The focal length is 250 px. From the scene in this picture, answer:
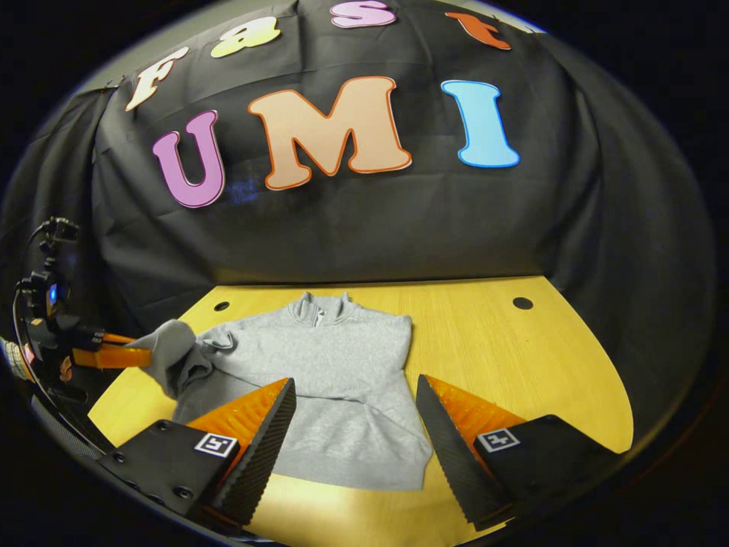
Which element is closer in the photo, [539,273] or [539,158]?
[539,158]

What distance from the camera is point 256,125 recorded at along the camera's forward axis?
46.4 cm

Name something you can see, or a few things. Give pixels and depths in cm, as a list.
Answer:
- garment (324, 380): 36.2 cm
- sleeve (171, 357): 30.9 cm

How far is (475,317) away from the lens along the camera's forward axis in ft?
1.611

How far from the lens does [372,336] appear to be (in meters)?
0.468

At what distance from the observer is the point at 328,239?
2.062 ft

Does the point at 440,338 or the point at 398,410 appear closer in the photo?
the point at 398,410

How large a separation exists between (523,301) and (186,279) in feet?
3.369

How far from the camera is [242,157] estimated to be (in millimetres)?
508

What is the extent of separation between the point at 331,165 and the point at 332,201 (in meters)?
0.103

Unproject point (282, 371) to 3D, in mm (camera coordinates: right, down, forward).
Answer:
(-152, 207, 405)

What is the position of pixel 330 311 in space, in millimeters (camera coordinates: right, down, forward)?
(-81, 105, 576)

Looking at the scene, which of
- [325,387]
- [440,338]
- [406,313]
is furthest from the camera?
[406,313]

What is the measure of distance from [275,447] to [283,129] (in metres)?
0.651

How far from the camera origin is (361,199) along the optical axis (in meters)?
0.576

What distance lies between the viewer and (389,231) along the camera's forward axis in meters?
0.608

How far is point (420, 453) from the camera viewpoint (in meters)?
0.229

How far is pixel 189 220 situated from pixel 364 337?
0.635 m
